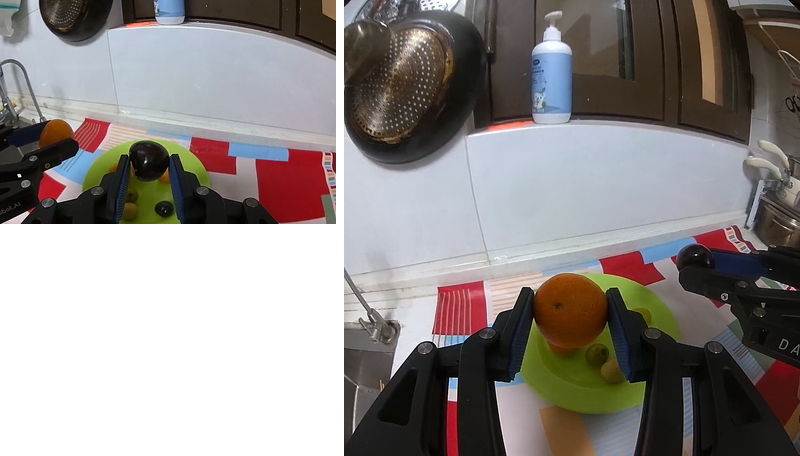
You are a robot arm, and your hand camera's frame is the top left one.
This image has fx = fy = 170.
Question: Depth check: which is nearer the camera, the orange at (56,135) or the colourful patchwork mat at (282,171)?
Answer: the orange

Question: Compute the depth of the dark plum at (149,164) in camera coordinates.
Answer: 0.109 m

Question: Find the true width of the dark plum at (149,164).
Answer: 0.027 m

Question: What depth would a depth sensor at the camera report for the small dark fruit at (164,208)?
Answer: 0.216 m

